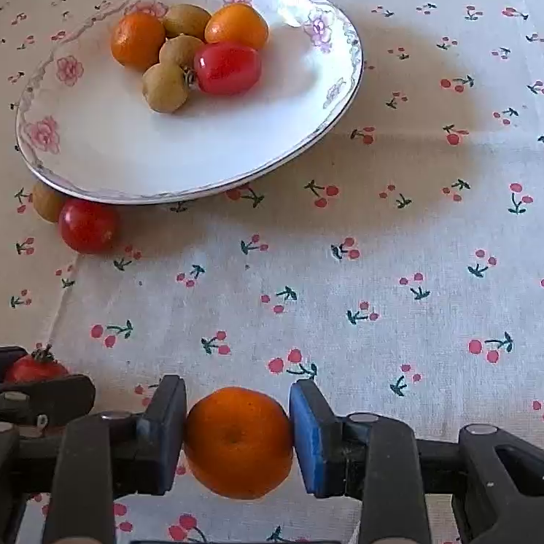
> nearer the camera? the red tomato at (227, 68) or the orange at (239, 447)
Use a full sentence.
Of the red tomato at (227, 68) and the orange at (239, 447), the camera is closer to the orange.
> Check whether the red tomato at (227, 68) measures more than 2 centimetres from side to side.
yes
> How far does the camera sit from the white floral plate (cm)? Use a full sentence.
The distance between the lens and the white floral plate is 28.5 centimetres.
